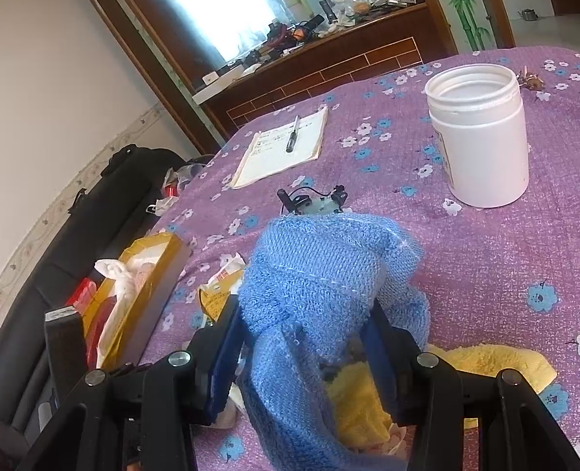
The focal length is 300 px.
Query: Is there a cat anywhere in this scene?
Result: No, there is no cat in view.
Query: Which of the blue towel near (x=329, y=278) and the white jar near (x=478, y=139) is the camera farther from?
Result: the white jar
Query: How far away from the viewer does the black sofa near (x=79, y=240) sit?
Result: around 112.4cm
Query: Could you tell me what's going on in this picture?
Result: A black gripper is holding a bunched-up blue cloth above a purple flowered surface, with a yellow cloth, a white container, a pen on paper and a box of items around it.
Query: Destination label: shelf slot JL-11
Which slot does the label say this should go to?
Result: The label says it should go to shelf slot JL-11.
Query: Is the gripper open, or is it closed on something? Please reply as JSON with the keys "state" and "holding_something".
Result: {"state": "partly closed", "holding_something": true}
